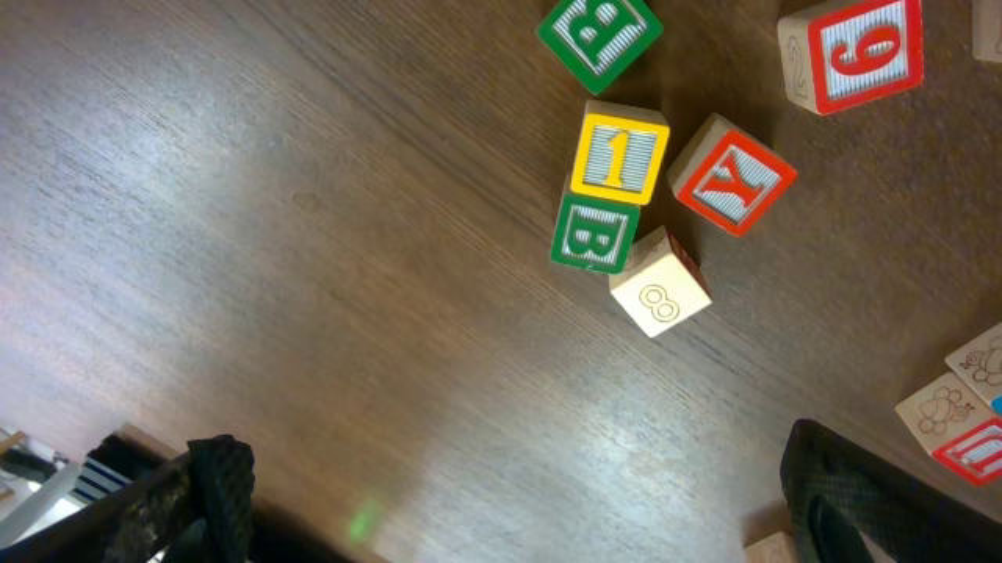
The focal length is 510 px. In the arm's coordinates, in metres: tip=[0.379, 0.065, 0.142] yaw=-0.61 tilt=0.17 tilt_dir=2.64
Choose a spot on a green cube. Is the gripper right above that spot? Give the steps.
Green cube: at (597, 221)
Spot straight below the gripper: (550, 229)
Error right in the picture: about 0.018 m
Error up in the picture: about 0.005 m
Picture right, in the arm's axes = (cos(yaw), sin(yaw)) = (cos(-0.61), sin(-0.61)) = (0.820, -0.573)
Picture up, in the arm's axes = (-sin(yaw), cos(yaw)) = (0.573, 0.820)
Move = error right * picture right + error up * picture up = 0.018 * (0.820, -0.573) + 0.005 * (0.573, 0.820) = (0.018, -0.006) m
New position = tip + move = (0.379, 0.065) + (0.018, -0.006) = (0.397, 0.059) m
Length of the move = sqrt(0.018^2 + (-0.006)^2) = 0.019 m
Lined up (within 0.02 m)? 0.019 < 0.02, so yes
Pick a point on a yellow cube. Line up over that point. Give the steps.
Yellow cube: at (623, 132)
Spot straight below the gripper: (550, 229)
Error right in the picture: about 0.025 m
Error up in the picture: about 0.039 m
Picture right, in the arm's axes = (cos(yaw), sin(yaw)) = (cos(-0.61), sin(-0.61)) = (0.820, -0.573)
Picture up, in the arm's axes = (-sin(yaw), cos(yaw)) = (0.573, 0.820)
Move = error right * picture right + error up * picture up = 0.025 * (0.820, -0.573) + 0.039 * (0.573, 0.820) = (0.043, 0.018) m
New position = tip + move = (0.379, 0.065) + (0.043, 0.018) = (0.422, 0.083) m
Length of the move = sqrt(0.043^2 + 0.018^2) = 0.047 m
Lined up before moving (within 0.02 m)? 0.047 >= 0.02, so no
